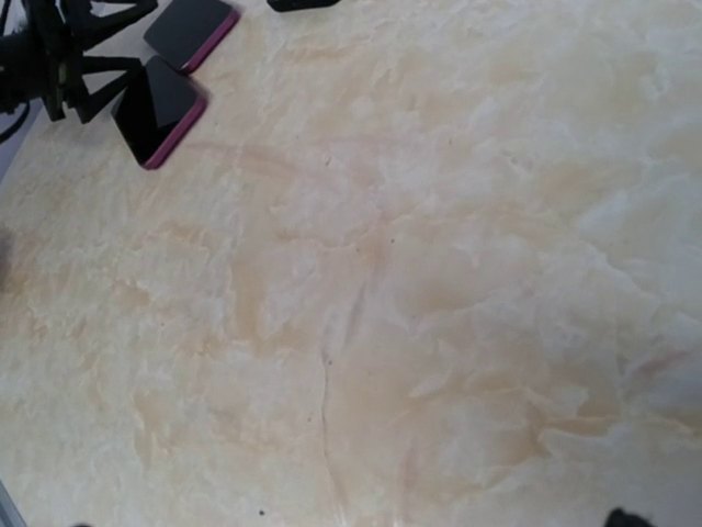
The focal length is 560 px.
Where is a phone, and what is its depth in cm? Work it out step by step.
Pixel: (161, 103)
Opposite edges: (128, 145), (183, 76)
Size in pixels = √((183 - 128)² + (145 - 76)²) = 88 px
Physical size ≈ 7.3 cm
Distance from the camera = focal length × physical size / size in pixels = 560 × 7.3 / 88 = 46.5 cm
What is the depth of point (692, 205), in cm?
18.6
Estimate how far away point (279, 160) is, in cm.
33.0
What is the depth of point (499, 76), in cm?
26.1
